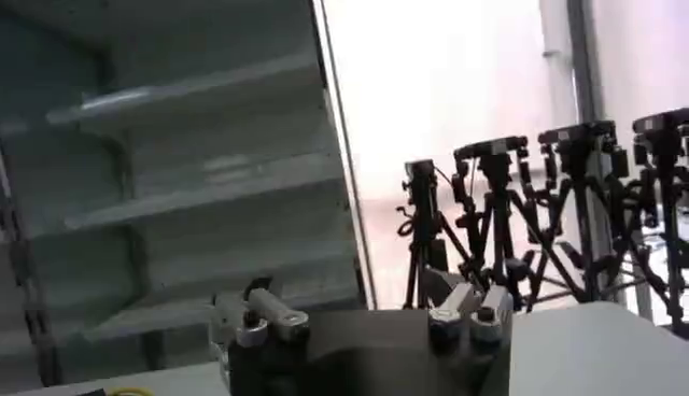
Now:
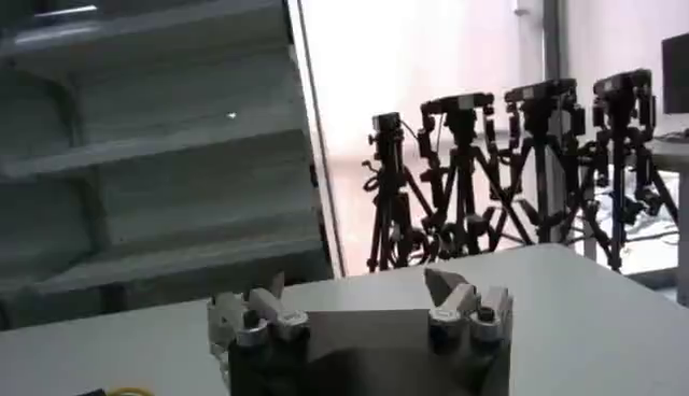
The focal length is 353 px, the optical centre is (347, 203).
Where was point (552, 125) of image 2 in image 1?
[591, 166]
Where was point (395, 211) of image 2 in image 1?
[431, 256]
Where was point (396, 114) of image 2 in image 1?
[429, 161]
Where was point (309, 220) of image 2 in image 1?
[344, 267]
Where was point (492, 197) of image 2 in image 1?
[531, 240]
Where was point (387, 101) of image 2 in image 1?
[418, 148]
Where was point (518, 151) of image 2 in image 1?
[556, 192]
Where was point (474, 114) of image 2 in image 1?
[508, 158]
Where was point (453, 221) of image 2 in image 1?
[491, 265]
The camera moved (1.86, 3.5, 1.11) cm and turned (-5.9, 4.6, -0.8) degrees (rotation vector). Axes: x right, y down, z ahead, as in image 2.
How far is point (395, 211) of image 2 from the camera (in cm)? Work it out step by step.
Match in image 1: (431, 256)
Lens distortion: small
Without the rotation = (431, 256) rotated by (5.9, -4.6, 0.8) degrees = (400, 220)
Parallax in y = 220 − 211 = 9 px, too small to triangulate
Depth by eye ≈ 111.8 cm
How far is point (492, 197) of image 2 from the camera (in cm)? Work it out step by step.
Match in image 1: (531, 240)
Lens distortion: small
Without the rotation = (531, 240) rotated by (5.9, -4.6, 0.8) degrees = (495, 205)
Parallax in y = 205 − 197 = 8 px, too small to triangulate
Depth by eye ≈ 135.5 cm
